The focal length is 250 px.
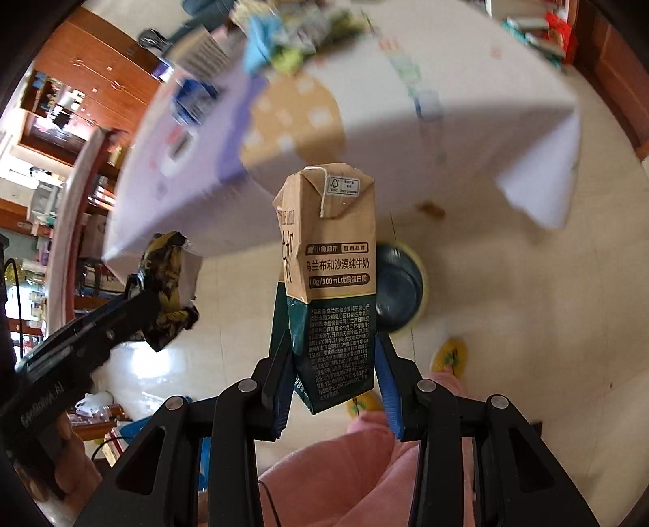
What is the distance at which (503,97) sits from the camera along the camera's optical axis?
0.108 metres

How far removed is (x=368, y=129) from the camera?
146 millimetres

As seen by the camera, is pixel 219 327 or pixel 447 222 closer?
pixel 447 222

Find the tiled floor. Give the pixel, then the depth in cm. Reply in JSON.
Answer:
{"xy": [507, 308], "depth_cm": 63.7}

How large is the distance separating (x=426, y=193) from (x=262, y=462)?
1163mm

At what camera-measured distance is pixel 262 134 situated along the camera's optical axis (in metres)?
0.167

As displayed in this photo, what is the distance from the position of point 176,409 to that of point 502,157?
294 millimetres

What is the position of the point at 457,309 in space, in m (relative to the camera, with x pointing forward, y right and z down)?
(0.695, 0.371, 0.092)

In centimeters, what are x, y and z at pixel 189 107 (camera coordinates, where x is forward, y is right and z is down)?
(21.2, -18.0, -21.1)

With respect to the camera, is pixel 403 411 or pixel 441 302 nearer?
pixel 403 411

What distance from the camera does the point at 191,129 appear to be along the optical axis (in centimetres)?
21.6

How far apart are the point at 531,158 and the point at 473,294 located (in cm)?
59.7

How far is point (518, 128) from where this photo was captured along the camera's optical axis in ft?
0.423

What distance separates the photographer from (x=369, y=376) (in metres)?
0.104

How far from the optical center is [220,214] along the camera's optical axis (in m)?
0.228

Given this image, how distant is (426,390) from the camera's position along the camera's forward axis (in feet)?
0.234

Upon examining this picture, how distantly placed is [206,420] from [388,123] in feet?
0.606

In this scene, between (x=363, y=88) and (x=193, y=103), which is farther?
(x=193, y=103)
